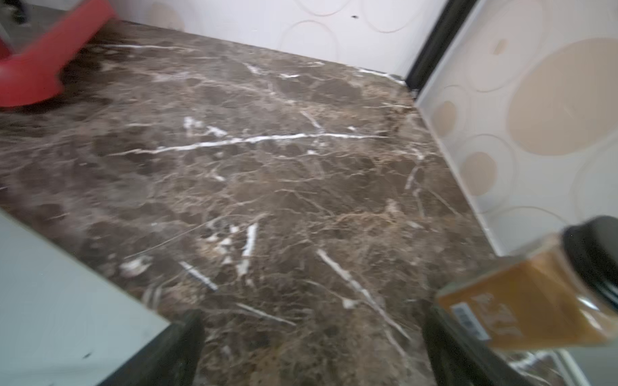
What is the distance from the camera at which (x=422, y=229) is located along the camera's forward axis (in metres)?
0.21

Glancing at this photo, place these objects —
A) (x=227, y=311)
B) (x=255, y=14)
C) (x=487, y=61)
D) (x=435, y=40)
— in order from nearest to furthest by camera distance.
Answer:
(x=227, y=311)
(x=487, y=61)
(x=255, y=14)
(x=435, y=40)

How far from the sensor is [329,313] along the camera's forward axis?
0.16 meters

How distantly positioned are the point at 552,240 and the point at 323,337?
137 millimetres

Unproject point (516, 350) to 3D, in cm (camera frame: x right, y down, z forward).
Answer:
(11.9, 8.4, 12.9)

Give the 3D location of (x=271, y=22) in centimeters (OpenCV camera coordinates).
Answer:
(-5.9, -24.9, 35.6)

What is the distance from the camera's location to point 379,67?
416 millimetres

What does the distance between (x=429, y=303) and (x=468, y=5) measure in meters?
0.40

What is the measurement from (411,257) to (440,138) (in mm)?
269

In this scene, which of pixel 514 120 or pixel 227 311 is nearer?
pixel 227 311

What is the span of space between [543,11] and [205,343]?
1.436 ft

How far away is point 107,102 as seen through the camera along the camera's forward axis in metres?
0.22

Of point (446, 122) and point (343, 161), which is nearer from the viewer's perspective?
point (343, 161)

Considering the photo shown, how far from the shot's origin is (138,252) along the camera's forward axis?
0.506ft

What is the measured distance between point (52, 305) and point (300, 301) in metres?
0.13

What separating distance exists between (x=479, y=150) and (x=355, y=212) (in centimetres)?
23.4

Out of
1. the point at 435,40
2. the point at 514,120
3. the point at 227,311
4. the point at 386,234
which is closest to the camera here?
the point at 227,311

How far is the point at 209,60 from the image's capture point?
0.964 feet

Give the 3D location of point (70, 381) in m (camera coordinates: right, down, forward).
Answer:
(-0.109, 0.080, 0.107)

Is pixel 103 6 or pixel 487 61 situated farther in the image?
pixel 487 61

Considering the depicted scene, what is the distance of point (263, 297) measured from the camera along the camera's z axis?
155 mm

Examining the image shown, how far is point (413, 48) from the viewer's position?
0.40m

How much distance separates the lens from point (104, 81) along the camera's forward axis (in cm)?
23.4
